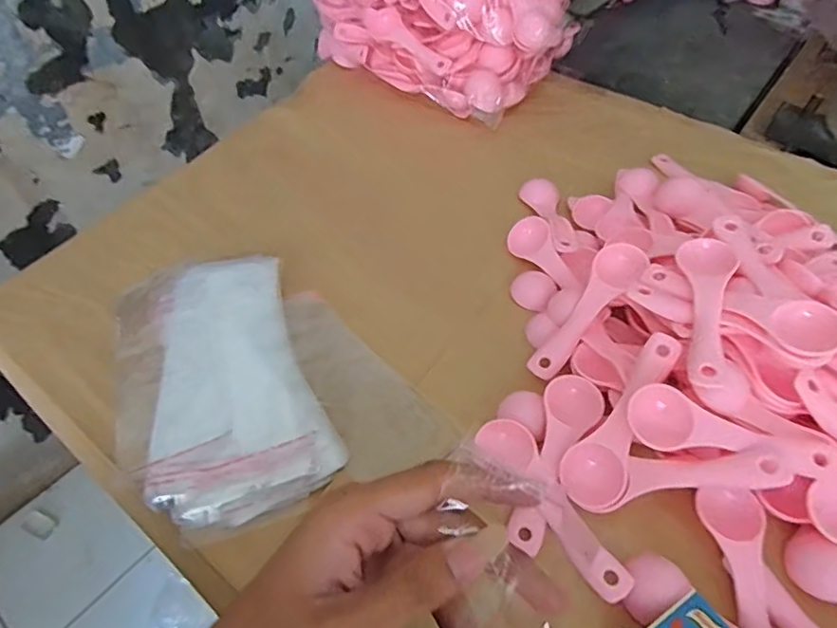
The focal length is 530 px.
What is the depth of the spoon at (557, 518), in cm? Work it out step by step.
Opposite edges: (488, 422), (627, 595)
Real size across the view ≈ 12.8 cm
Size in the image = √((627 − 488)² + (595 − 422)²) = 222 px
Depth = focal length × real size / size in the image = 530 × 12.8 / 222 = 30.6 cm
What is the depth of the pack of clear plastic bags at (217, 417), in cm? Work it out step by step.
Opposite edges: (165, 271), (258, 522)
Real size across the view ≈ 18.0 cm
Size in the image = √((258 − 165)² + (522 − 271)²) = 268 px
Depth = focal length × real size / size in the image = 530 × 18.0 / 268 = 35.6 cm
